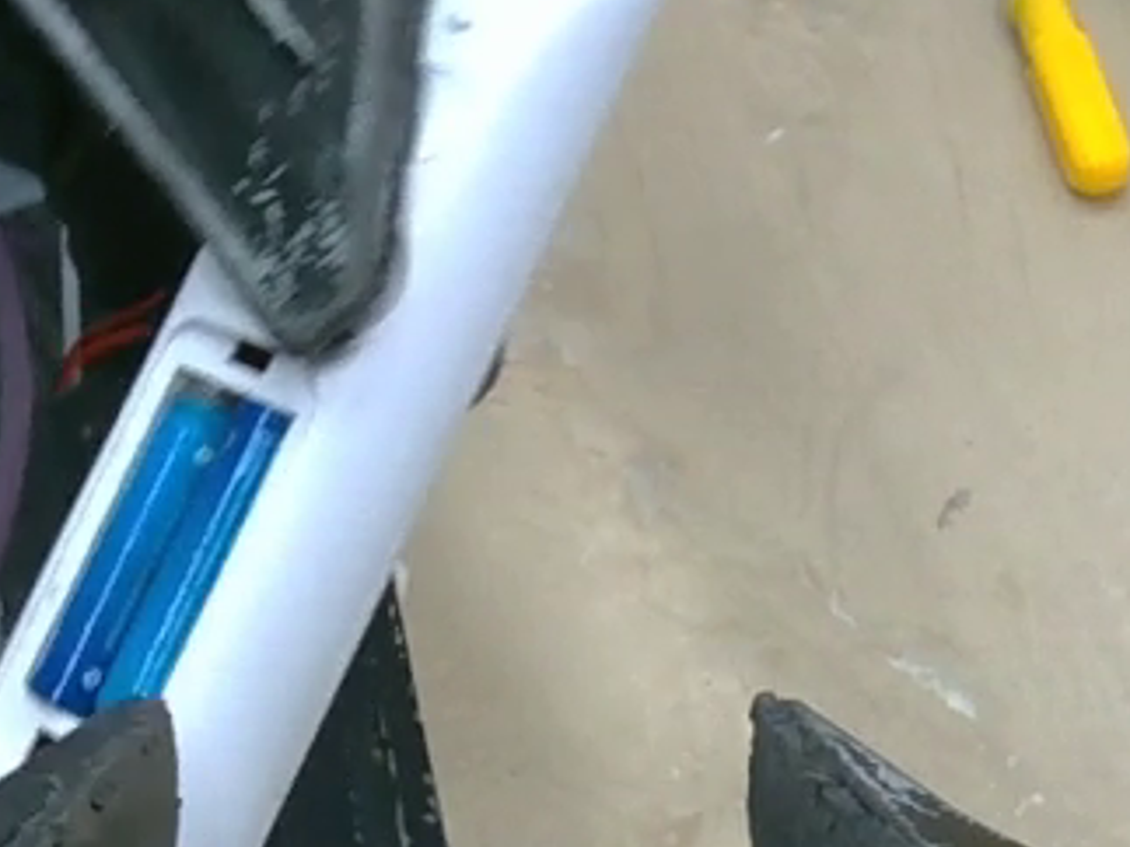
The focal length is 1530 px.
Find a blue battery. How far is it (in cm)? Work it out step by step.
Location: (190, 421)
Edges: (52, 706), (210, 393)
Apparent size = √((210 − 52)² + (706 − 393)²) = 351 px
Physical size ≈ 4.3 cm
Depth = focal length × physical size / apparent size = 1530 × 4.3 / 351 = 18.7 cm
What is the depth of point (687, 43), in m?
0.503
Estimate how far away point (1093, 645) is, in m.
0.347
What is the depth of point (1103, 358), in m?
0.395
